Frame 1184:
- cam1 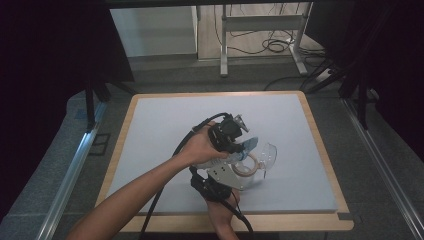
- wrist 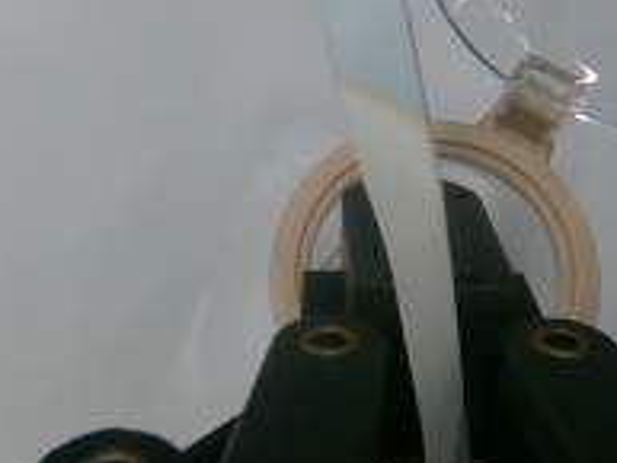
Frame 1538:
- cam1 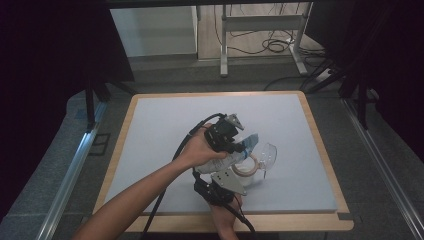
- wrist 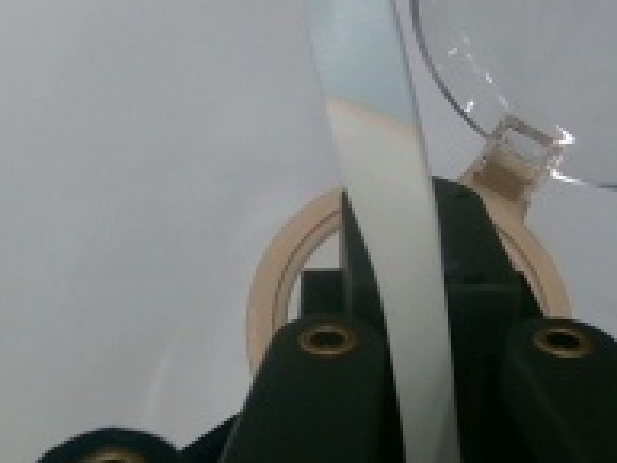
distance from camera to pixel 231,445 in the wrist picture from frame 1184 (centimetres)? 6.4 centimeters
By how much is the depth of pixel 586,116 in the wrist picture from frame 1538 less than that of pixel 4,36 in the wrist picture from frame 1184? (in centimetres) 14.0 centimeters
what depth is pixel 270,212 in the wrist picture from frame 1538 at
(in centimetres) 27.7 centimeters
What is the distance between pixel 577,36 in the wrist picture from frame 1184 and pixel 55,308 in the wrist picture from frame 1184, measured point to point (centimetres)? 20.4 centimeters
